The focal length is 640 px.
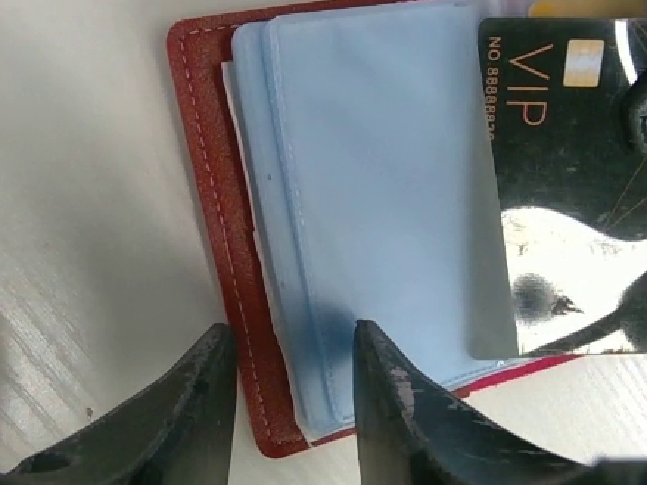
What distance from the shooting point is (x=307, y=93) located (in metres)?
0.142

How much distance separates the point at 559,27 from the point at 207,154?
0.292 ft

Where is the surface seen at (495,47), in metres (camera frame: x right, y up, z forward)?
(0.041, 0.047, 0.155)

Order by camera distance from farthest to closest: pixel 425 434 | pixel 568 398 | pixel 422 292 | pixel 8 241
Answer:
pixel 568 398 > pixel 422 292 > pixel 8 241 > pixel 425 434

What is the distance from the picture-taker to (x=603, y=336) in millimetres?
168

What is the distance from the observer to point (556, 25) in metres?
0.154

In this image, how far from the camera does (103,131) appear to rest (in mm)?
140

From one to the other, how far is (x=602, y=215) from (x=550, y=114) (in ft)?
0.096

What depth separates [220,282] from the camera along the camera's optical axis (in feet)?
0.483

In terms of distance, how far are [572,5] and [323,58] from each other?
0.217 feet

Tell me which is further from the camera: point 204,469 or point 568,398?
point 568,398

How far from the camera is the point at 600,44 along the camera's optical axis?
15.5 cm

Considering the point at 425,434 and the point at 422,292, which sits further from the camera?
the point at 422,292

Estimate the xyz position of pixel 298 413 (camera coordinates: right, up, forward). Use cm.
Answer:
(-0.6, -4.1, 15.0)

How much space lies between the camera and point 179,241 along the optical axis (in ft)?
0.479

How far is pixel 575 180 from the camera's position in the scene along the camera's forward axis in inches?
6.33

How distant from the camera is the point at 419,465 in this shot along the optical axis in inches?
2.76

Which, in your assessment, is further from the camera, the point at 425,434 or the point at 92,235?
the point at 92,235

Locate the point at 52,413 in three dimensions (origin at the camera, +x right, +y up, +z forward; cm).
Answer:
(-6.1, -3.9, 14.0)

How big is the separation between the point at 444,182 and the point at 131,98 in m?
0.075

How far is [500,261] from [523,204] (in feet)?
0.050

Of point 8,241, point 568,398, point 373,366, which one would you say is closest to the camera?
point 373,366
